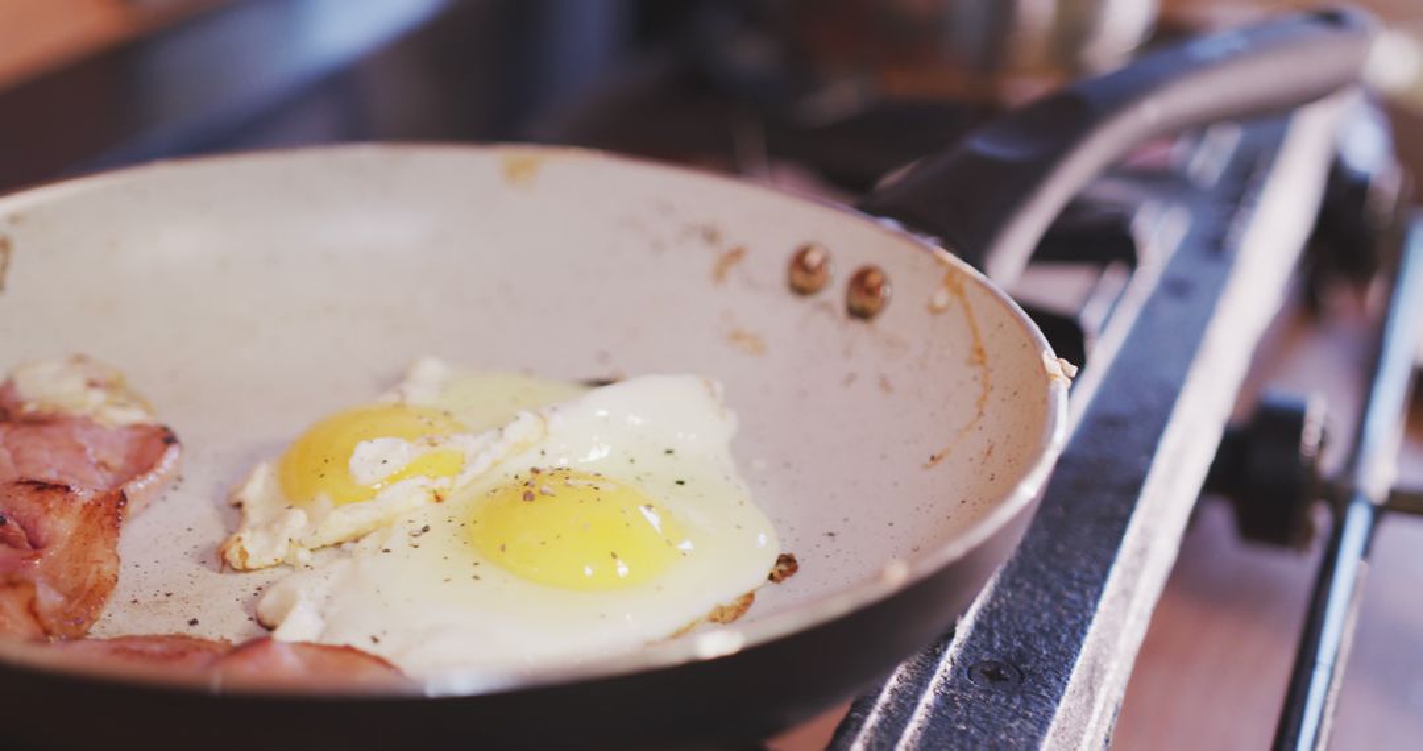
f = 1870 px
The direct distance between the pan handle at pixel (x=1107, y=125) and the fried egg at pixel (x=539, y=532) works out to 19cm.
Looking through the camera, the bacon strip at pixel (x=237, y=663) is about 31cm away.
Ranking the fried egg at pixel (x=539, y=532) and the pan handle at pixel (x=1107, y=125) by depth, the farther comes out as the pan handle.
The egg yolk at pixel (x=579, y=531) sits 36cm from the camera.
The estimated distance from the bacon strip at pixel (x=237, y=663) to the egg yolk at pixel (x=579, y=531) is 8cm.
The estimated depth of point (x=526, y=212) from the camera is 47cm.
